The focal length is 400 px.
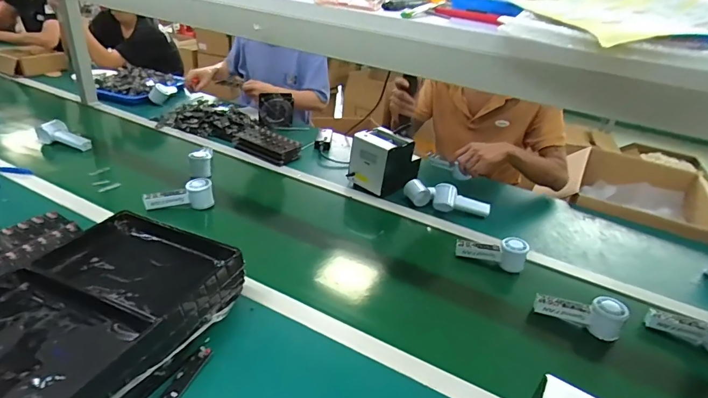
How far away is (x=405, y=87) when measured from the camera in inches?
42.51

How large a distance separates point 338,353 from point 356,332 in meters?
0.051

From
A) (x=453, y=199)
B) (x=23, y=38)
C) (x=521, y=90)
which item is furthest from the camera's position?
(x=23, y=38)

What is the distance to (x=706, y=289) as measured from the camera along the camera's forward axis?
93.4 cm

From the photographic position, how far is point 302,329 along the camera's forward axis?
677 mm

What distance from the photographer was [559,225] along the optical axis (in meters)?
1.088

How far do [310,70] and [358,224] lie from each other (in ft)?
2.452

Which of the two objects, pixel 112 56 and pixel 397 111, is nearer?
pixel 397 111

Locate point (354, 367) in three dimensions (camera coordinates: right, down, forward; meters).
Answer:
(0.000, 0.265, 0.627)

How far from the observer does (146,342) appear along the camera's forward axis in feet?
1.713

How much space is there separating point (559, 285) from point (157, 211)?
3.061 feet

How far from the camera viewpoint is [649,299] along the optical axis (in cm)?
85.4

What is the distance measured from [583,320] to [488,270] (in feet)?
0.665

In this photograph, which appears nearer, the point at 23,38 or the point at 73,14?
the point at 73,14

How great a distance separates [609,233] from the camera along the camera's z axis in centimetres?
104.9

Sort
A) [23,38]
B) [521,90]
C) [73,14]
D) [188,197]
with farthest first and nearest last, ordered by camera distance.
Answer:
[23,38] > [73,14] > [188,197] > [521,90]

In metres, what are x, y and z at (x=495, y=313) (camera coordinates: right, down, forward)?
(0.292, 0.237, 0.823)

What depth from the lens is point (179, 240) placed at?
0.733 meters

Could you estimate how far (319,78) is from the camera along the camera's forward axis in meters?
1.571

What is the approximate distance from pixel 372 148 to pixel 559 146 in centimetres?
54.2

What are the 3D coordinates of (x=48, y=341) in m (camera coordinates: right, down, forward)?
(-0.407, 0.190, 0.531)

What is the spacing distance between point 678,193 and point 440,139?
844mm

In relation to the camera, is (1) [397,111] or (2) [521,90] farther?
(1) [397,111]
